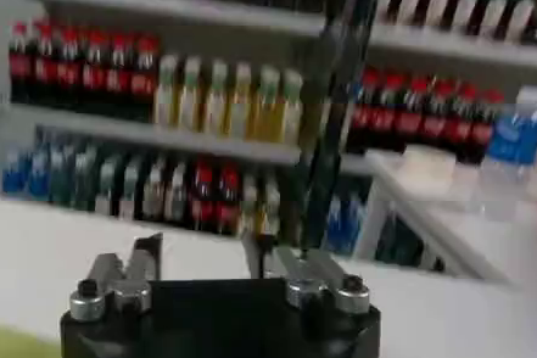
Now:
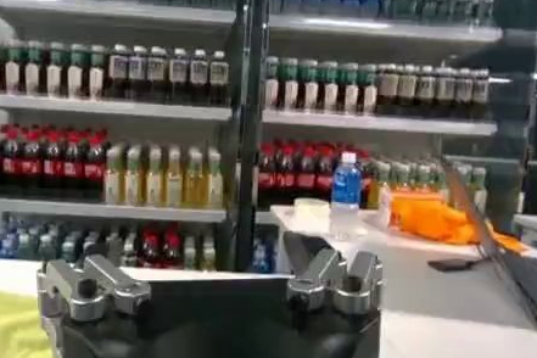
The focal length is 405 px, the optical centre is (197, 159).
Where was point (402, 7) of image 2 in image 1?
out of view
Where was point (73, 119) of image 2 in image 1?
[122, 19]
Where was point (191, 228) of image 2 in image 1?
[252, 165]
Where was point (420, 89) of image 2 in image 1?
out of view
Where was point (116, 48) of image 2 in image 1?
out of view
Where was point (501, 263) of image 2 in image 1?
out of view
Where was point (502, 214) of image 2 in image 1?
out of view
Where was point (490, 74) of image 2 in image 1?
out of view
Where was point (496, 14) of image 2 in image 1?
out of view
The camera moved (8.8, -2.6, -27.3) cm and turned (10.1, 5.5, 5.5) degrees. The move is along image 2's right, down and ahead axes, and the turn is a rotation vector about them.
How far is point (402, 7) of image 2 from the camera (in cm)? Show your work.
In image 1: out of view, so can't triangulate
Estimated depth ≈ 145.6 cm
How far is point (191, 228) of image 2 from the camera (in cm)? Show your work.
In image 1: (252, 165)
Lens distortion: small
With the camera's turn undone = (252, 165) rotated by (-10.1, -5.5, -5.5) degrees = (217, 233)
Disparity in x = 217 - 191 = 26 px
Pixels from centre = 217 - 197 = 20 px
Depth = (focal length × move right - pixels from centre × move ahead) / disparity = (405 × 8.8 - 20 × (-27.3)) / 26 = (3564 - (-546)) / 26 = 4110 / 26 = 158.1 cm
